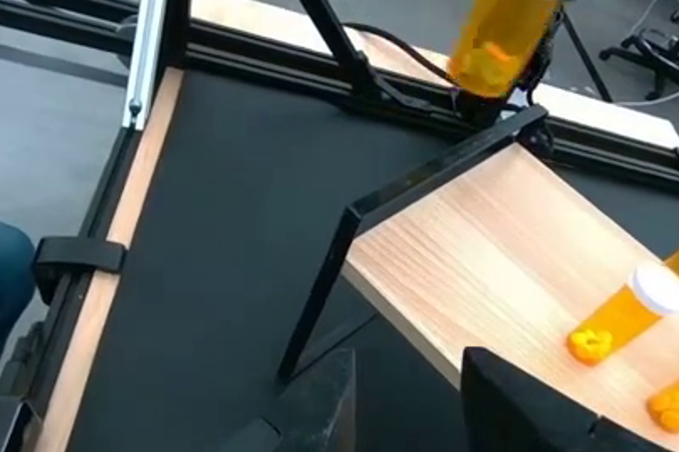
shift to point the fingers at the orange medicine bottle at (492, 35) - 2.4 inches right, 2.9 inches up
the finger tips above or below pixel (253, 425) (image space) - above
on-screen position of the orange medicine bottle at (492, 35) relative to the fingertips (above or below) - above
